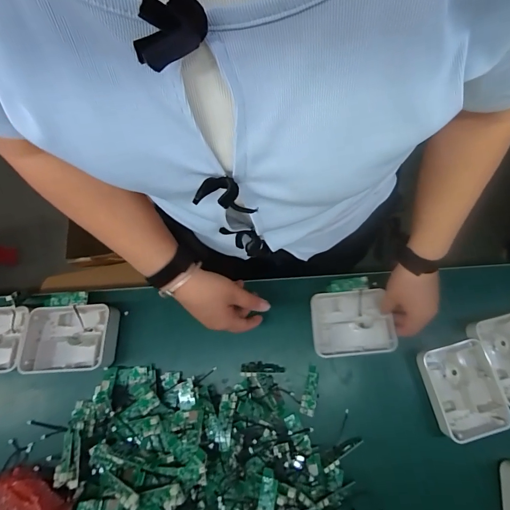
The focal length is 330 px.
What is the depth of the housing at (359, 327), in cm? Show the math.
Opposite edges: (311, 323), (394, 323)
Physical span ≈ 13.6 cm
Span in the image = 394 - 311 = 83 px
Distance = focal length * physical span / span in the image = 330 * 13.6 / 83 = 54.1 cm
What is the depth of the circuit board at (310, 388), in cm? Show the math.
Opposite edges: (315, 366), (303, 414)
Physical span ≈ 8.0 cm
Span in the image = sqrt((315 - 303)^2 + (414 - 366)^2) = 49 px
Distance = focal length * physical span / span in the image = 330 * 8.0 / 49 = 53.9 cm
